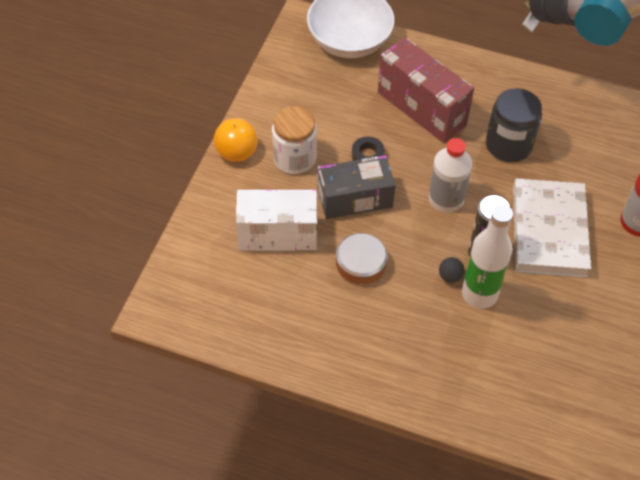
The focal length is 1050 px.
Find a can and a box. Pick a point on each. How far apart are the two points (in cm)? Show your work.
Can: pixel (361, 258), depth ≈ 172.0 cm
Box: pixel (356, 187), depth ≈ 176.0 cm
Difference across the image ≈ 11.9 cm
Depth difference = 176.0 - 172.0 = 4.0 cm
Straight-line distance = √(difference across the image² + depth difference²) = √(11.9² + 4.0²) = 12.6 cm
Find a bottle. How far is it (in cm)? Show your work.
Position in the image: (489, 260)
Edges: (471, 251), (508, 260)
Size in the image = √((508 - 471)² + (260 - 251)²) = 38 px
True size ≈ 5.8 cm
Depth = focal length × true size / size in the image = 1050 × 5.8 / 38 = 160.3 cm
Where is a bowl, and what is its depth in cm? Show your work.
Position in the image: (350, 26)
Edges: (309, 29), (392, 29)
Size in the image = 392 - 309 = 83 px
True size ≈ 15.9 cm
Depth = focal length × true size / size in the image = 1050 × 15.9 / 83 = 201.1 cm
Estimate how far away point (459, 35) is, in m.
2.896
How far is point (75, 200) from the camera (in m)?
2.574
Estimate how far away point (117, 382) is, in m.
2.306
